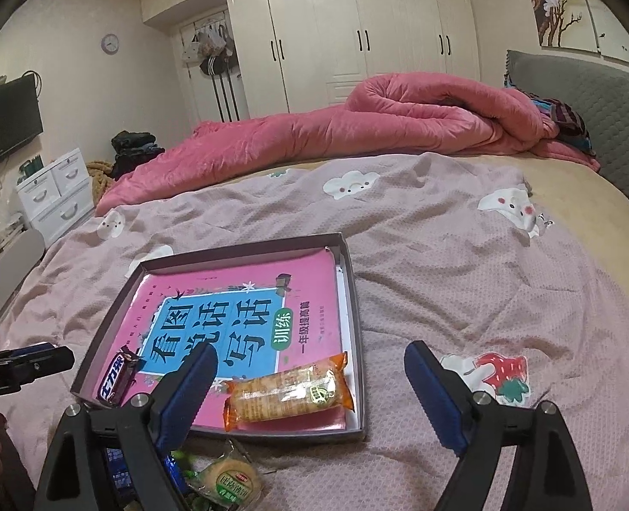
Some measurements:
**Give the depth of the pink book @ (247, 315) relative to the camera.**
26.6 cm

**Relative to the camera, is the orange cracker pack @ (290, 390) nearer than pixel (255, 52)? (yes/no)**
Yes

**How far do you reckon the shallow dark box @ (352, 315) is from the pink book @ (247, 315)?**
11.1 cm

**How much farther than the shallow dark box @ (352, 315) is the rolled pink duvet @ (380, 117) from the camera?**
42.4 cm

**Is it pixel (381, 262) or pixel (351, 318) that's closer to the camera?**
Pixel (351, 318)

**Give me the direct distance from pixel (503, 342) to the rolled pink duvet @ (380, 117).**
65.7 cm

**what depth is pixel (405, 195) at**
39.7 cm

